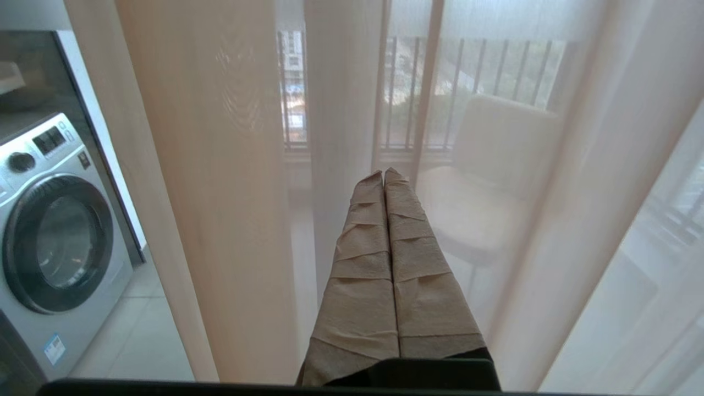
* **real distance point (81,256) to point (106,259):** 0.11 m
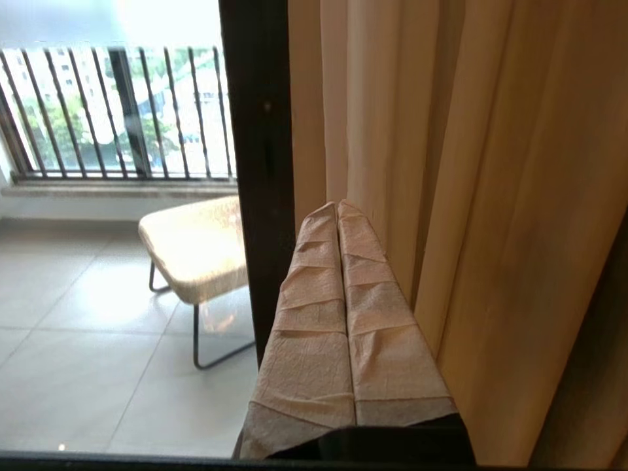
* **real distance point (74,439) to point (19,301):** 0.91 m
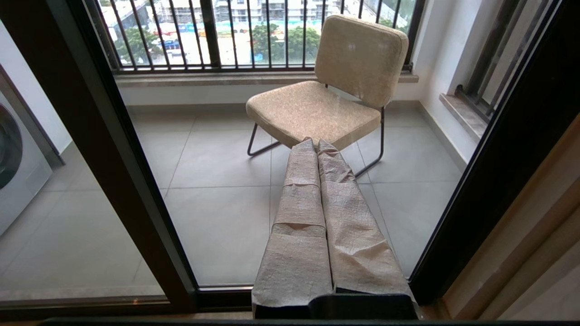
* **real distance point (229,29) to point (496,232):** 1.93 m
